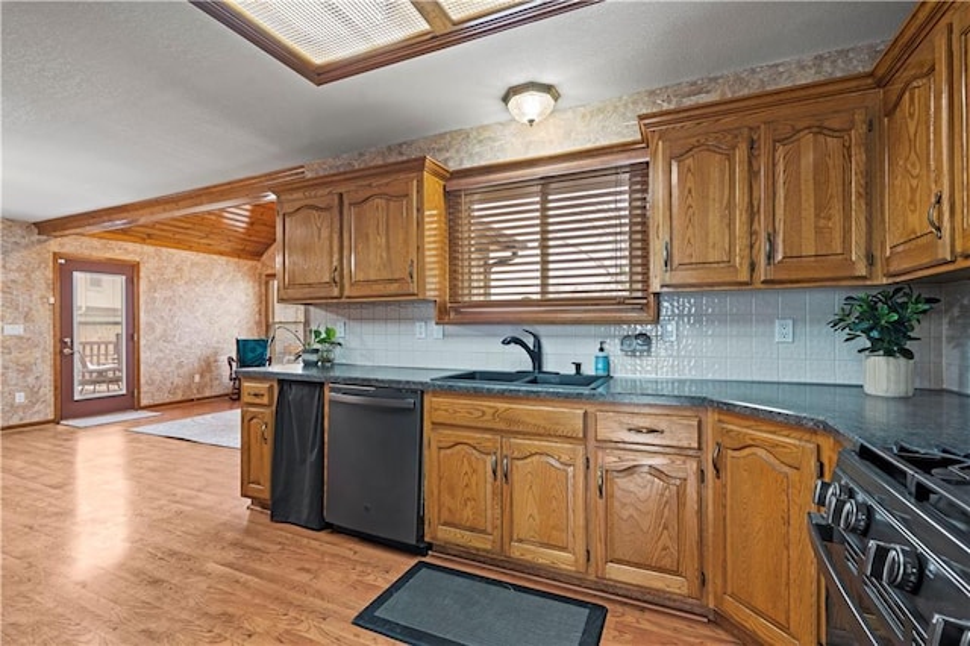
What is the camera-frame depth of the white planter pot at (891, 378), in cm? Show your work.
Edge pixels: (862, 376), (914, 376)
Physical size parallel to the image plane ≈ 20.5 cm
Apparent size = 914 − 862 = 52 px
Focal length ≈ 470 px
Distance = focal length × physical size / apparent size = 470 × 20.5 / 52 = 185.3 cm
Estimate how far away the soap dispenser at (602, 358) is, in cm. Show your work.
Edge pixels: (602, 341), (601, 376)
Physical size parallel to the image plane ≈ 19.4 cm
Apparent size = √((602 − 601)² + (376 − 341)²) = 35 px
Distance = focal length × physical size / apparent size = 470 × 19.4 / 35 = 260.5 cm
